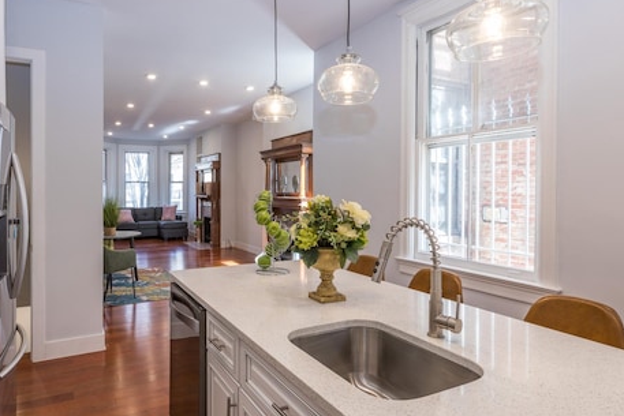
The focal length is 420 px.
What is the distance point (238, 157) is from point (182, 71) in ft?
13.9

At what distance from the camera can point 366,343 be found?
61.0 inches

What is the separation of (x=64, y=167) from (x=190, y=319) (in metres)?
2.21

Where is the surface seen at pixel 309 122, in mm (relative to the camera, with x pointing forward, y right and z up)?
(6781, -61, 1370)

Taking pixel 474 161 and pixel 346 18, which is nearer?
pixel 474 161

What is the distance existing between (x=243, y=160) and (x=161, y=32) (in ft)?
17.4

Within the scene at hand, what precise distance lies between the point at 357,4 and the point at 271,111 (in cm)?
126

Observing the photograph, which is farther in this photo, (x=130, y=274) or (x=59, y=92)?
(x=130, y=274)

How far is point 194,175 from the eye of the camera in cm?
1169

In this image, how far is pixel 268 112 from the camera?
296 centimetres

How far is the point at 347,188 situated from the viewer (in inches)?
159

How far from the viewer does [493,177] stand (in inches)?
118

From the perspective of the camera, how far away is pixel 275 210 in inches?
280

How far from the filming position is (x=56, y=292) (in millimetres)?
3232

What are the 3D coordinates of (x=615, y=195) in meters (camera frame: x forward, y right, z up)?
(2.24, 1.54, 0.06)

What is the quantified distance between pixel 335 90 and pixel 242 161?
7.23 metres

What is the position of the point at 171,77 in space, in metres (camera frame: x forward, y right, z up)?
(5.71, -1.94, 1.79)

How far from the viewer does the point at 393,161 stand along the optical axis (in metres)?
3.54

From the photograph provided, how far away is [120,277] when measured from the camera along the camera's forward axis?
642 centimetres

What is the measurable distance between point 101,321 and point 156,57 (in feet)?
10.2

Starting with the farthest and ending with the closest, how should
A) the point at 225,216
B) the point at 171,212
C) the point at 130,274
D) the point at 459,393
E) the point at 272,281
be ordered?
the point at 171,212 → the point at 225,216 → the point at 130,274 → the point at 272,281 → the point at 459,393

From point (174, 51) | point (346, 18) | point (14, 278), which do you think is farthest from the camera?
point (174, 51)
